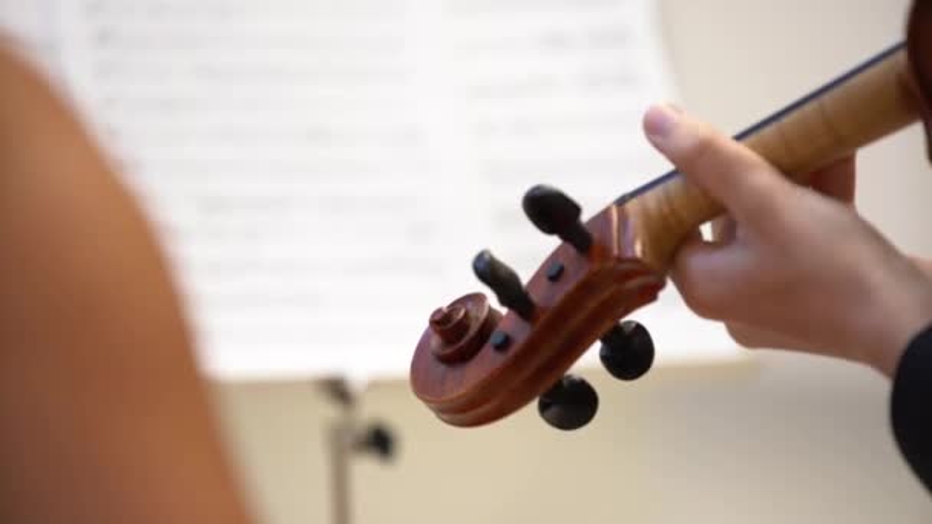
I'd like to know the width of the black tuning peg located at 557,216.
16 mm, roughly.
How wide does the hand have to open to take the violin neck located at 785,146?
My estimate is 25 mm.
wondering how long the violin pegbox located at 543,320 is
Around 107 mm, longest side.
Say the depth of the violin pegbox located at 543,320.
Roughly 640 mm from the viewpoint.
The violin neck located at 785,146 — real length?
It measures roughly 114 mm.
